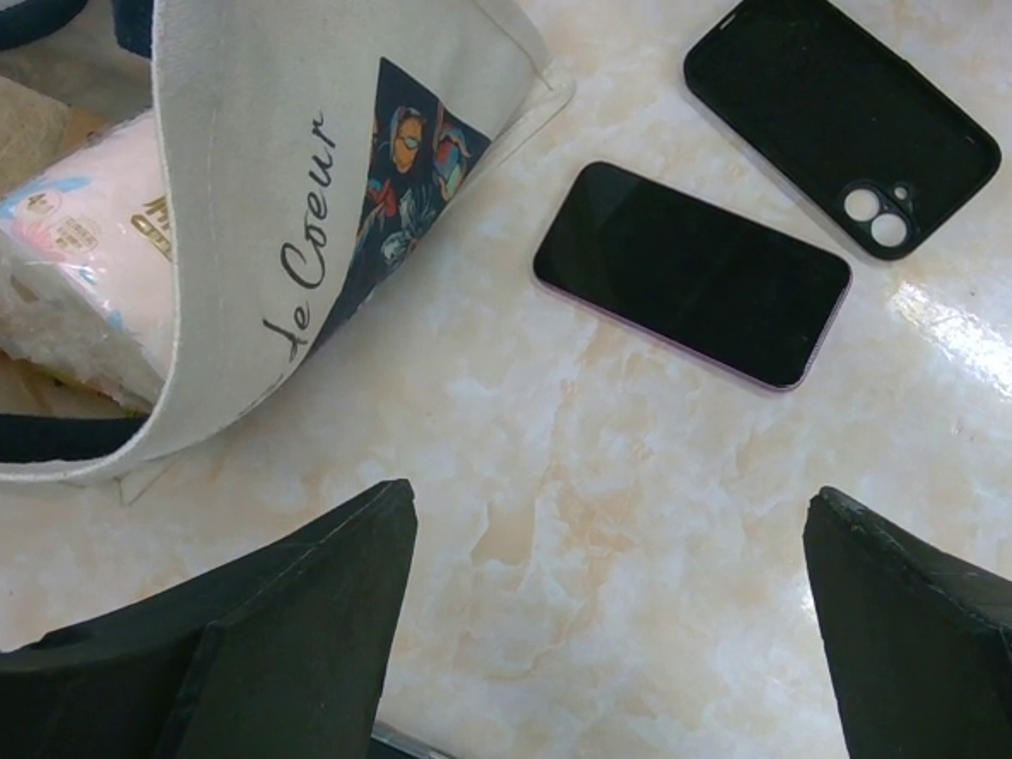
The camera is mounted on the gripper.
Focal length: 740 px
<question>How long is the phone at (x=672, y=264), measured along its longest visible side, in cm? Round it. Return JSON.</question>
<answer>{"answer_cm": 14}</answer>
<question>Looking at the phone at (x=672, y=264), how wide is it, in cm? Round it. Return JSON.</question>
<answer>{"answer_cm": 7}</answer>
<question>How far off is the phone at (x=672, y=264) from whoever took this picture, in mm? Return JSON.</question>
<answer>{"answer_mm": 363}</answer>
